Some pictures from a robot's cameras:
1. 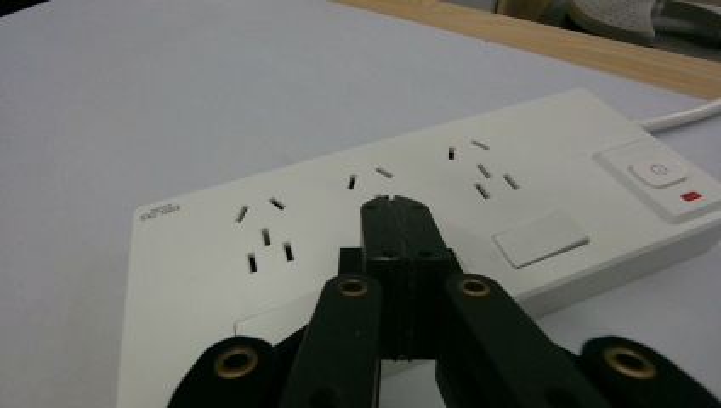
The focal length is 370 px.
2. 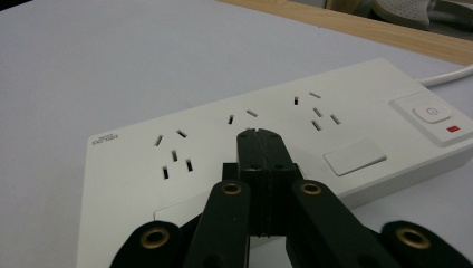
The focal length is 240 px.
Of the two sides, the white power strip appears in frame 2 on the right.
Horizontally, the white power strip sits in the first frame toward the right.
